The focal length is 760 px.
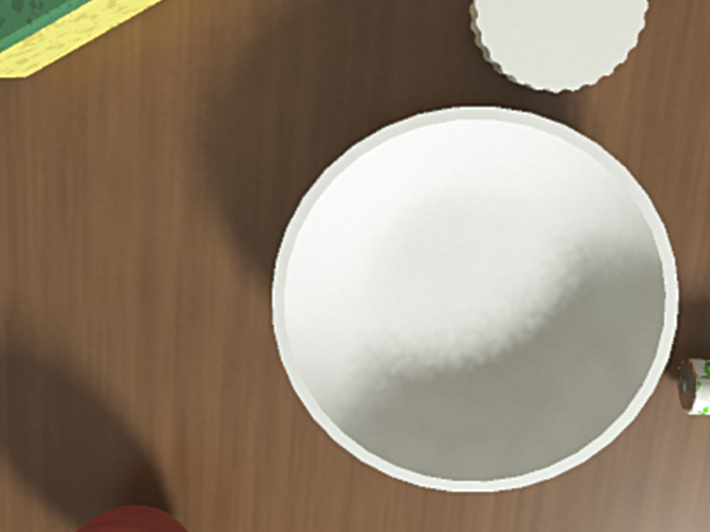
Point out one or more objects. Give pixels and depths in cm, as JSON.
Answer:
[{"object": "cap", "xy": [559, 4], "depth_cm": 16.4}, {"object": "bowl", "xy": [475, 299], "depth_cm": 20.2}]

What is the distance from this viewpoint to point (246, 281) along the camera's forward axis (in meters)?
0.211

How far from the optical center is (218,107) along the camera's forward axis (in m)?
0.199

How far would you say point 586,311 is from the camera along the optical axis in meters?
0.199

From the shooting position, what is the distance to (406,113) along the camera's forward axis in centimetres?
19.5

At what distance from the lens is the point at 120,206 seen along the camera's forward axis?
209mm

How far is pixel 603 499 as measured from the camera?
0.721 feet

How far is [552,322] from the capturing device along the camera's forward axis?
0.664ft

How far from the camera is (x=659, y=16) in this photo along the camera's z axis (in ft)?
0.598
